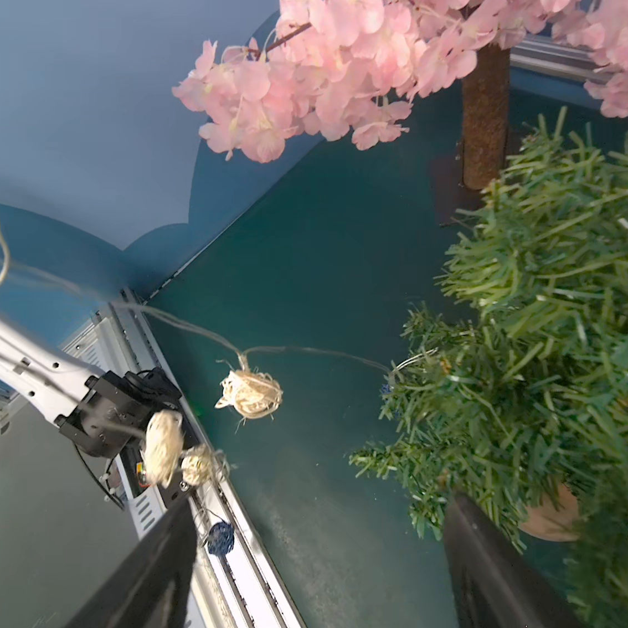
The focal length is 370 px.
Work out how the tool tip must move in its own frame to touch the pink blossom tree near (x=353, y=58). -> right 25 mm / up 117 mm / forward 226 mm
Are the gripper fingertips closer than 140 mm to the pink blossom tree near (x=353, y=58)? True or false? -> false
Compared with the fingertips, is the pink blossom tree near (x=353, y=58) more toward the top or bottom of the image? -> top
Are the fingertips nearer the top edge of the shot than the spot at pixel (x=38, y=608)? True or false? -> true
